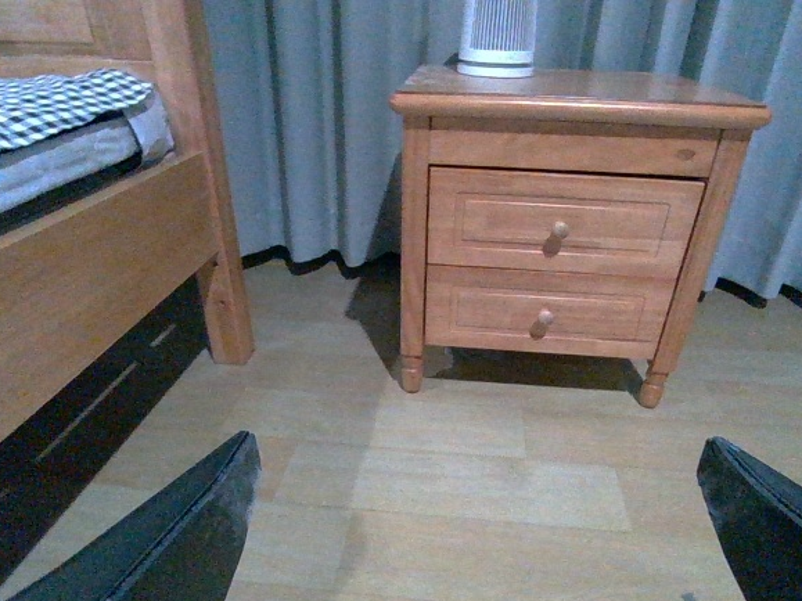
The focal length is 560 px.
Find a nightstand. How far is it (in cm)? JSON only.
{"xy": [568, 194], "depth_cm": 74.7}
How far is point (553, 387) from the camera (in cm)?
99.0
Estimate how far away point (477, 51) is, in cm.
80.2
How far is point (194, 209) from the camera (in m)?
0.76
